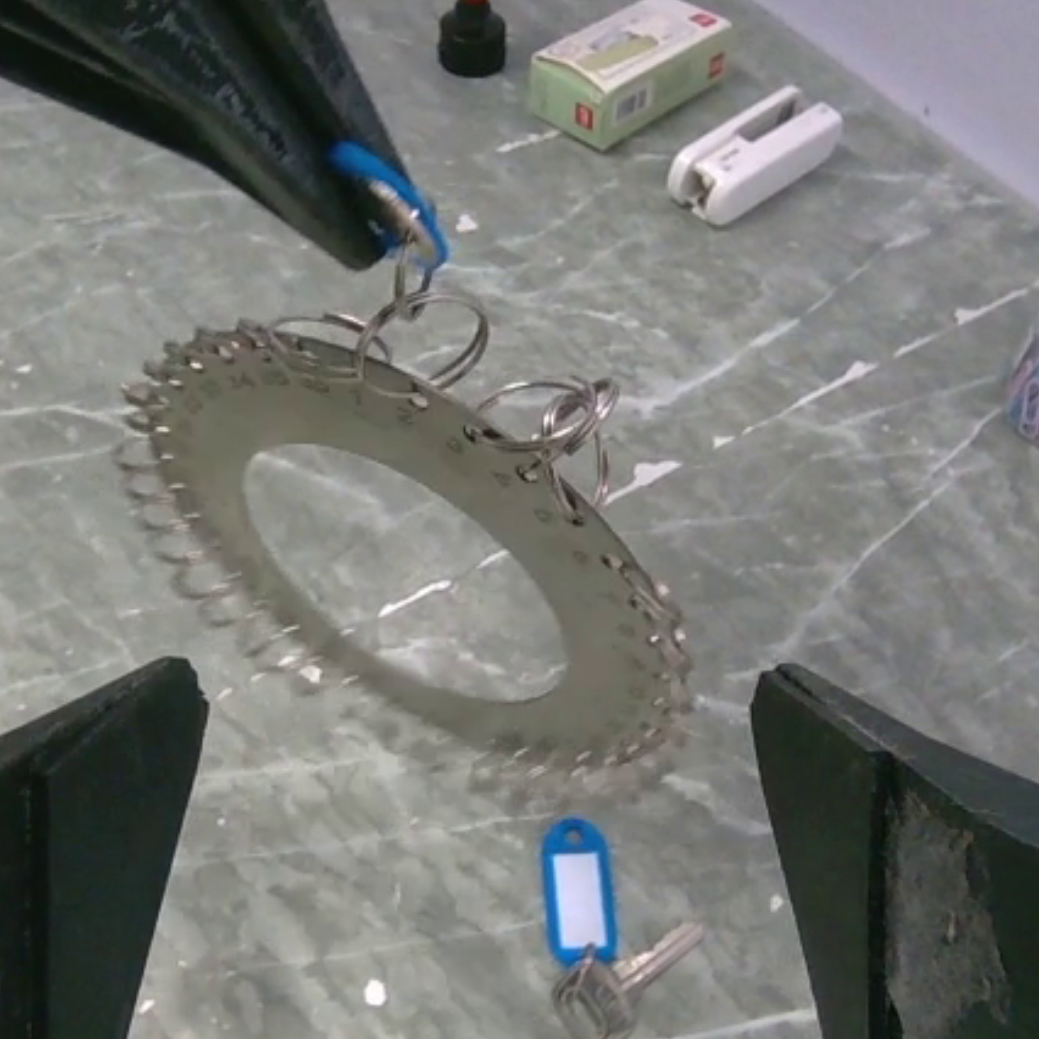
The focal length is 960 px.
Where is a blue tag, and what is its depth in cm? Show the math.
Position in the image: (579, 881)
Opposite edges: (572, 817), (584, 954)
Apparent size = √((584 - 572)² + (954 - 817)²) = 138 px
Physical size ≈ 4.3 cm
Depth = focal length · physical size / apparent size = 960 · 4.3 / 138 = 29.9 cm
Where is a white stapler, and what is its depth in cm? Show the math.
Position in the image: (774, 142)
Opposite edges: (732, 120), (778, 192)
Apparent size = √((778 - 732)² + (192 - 120)²) = 85 px
Physical size ≈ 4.4 cm
Depth = focal length · physical size / apparent size = 960 · 4.4 / 85 = 49.7 cm
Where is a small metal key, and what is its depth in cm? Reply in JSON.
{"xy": [596, 996], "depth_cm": 29.2}
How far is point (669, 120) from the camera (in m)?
0.546
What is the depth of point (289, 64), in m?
0.121
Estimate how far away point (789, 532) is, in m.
0.392
